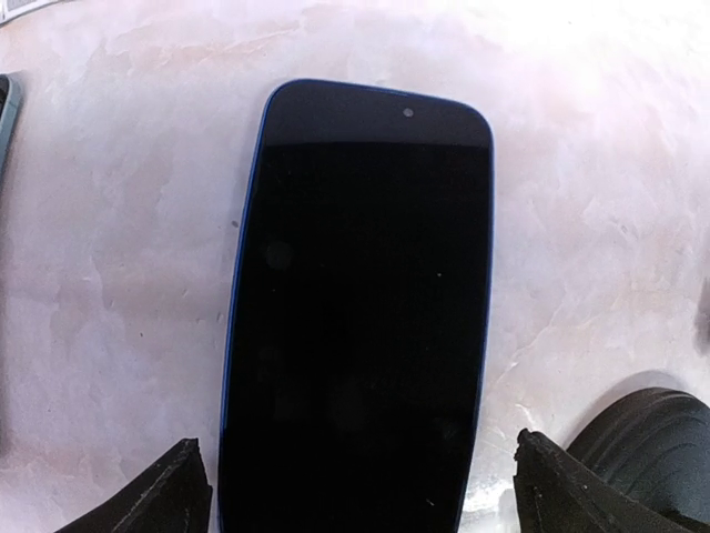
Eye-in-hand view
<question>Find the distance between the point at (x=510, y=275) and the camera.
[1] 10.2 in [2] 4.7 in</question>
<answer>[2] 4.7 in</answer>
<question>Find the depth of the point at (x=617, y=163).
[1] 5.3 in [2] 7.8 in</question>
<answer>[1] 5.3 in</answer>
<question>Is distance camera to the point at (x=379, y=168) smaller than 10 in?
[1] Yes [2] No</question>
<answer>[1] Yes</answer>
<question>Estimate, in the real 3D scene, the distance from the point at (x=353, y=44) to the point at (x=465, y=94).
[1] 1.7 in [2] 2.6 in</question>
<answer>[1] 1.7 in</answer>
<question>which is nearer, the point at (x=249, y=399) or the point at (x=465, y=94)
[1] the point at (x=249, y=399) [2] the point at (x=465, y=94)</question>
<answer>[1] the point at (x=249, y=399)</answer>
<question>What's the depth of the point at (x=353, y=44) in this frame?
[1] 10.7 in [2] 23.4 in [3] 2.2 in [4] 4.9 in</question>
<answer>[4] 4.9 in</answer>
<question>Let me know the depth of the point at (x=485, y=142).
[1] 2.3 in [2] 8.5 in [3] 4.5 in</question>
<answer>[3] 4.5 in</answer>
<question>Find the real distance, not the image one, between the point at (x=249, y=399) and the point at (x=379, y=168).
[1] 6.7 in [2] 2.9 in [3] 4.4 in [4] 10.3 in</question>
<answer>[2] 2.9 in</answer>
